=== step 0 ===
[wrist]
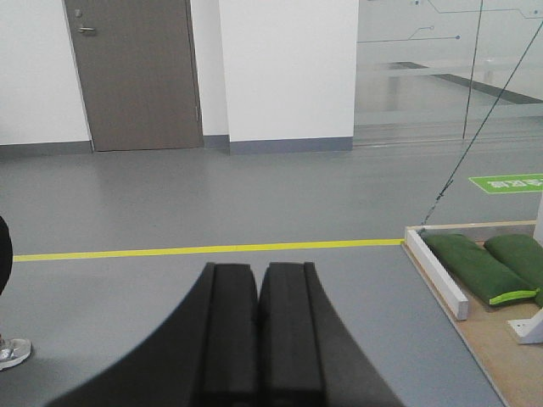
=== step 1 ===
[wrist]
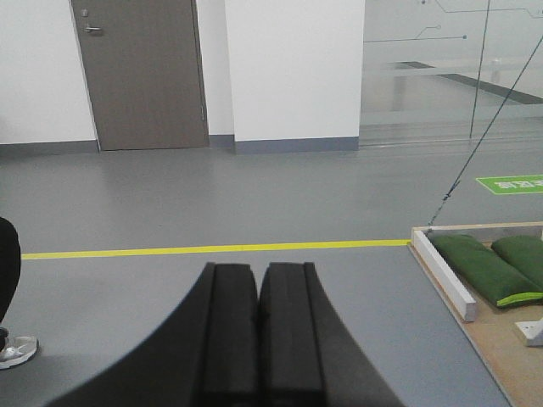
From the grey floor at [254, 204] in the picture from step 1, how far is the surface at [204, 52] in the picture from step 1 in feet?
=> That's roughly 5ft.
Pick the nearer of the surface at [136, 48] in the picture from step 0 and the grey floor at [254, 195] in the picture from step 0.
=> The grey floor at [254, 195] in the picture from step 0, by the look of it.
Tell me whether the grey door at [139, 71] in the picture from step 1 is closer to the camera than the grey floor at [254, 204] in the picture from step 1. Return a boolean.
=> false
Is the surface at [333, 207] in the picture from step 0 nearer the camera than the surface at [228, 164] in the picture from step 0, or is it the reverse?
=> The surface at [333, 207] in the picture from step 0 is the nearer one.
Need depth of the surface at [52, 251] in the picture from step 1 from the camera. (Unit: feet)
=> 7ft, roughly.
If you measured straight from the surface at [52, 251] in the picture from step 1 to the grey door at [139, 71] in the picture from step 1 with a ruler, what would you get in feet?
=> 6ft
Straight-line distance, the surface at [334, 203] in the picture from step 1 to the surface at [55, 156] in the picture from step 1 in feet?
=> Approximately 8ft.
